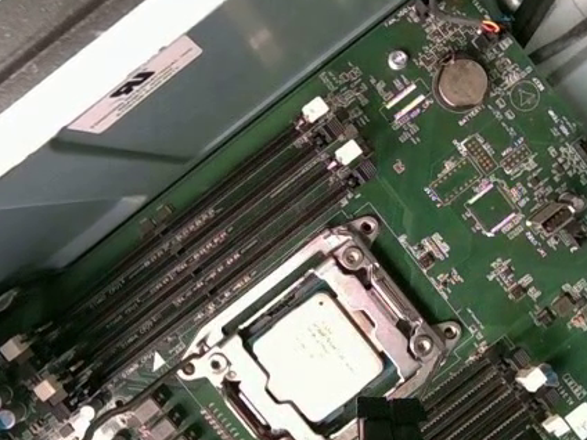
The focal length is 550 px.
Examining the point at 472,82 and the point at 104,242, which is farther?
the point at 104,242

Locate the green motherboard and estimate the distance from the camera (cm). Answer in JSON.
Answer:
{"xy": [515, 209], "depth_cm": 21.9}

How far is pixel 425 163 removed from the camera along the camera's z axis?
22.0cm

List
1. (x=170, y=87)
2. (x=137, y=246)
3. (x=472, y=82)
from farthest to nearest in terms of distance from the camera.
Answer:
(x=137, y=246) → (x=472, y=82) → (x=170, y=87)

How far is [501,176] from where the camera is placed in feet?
0.716

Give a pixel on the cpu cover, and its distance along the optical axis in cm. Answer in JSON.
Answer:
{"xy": [384, 295], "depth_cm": 21.9}

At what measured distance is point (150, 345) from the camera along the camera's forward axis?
0.768 ft

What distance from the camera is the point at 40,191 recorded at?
14.0cm

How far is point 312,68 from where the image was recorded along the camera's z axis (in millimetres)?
217

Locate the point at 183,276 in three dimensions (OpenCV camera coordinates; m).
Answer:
(-0.044, 0.023, 0.230)

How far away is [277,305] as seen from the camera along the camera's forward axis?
22.8 cm

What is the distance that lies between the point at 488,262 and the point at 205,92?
0.446 ft

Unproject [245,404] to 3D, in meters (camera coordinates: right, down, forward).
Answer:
(-0.019, 0.075, 0.231)

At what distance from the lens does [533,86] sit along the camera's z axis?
0.214m

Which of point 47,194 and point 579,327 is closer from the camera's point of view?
point 47,194

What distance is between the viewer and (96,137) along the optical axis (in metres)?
0.128

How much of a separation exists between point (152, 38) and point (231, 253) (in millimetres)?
156

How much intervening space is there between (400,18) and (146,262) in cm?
14.4

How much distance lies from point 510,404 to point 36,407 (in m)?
0.195
